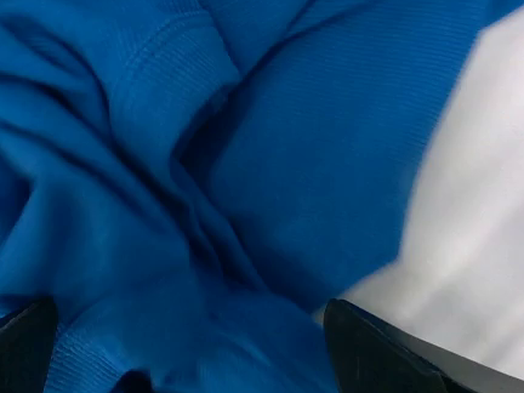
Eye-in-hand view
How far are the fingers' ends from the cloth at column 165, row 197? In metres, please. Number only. 0.037
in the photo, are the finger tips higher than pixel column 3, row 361 yes
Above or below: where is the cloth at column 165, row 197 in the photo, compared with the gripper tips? above
